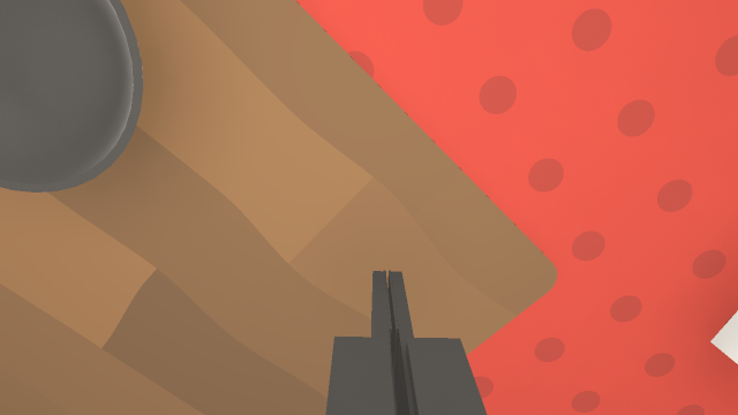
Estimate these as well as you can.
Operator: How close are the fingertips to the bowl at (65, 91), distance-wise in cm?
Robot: Around 13.9 cm, I'd say.
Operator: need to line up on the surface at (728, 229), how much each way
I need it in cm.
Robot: Adjust 14.2 cm to the right and 1.9 cm up.
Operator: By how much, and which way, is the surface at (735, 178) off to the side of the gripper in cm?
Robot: Approximately 13.9 cm to the right.
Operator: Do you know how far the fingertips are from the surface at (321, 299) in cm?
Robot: The gap is 3.8 cm.
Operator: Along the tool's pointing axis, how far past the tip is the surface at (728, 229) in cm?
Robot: That'd be 2.0 cm.
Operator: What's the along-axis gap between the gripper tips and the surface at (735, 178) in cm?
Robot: 1.9 cm from the fingertips.
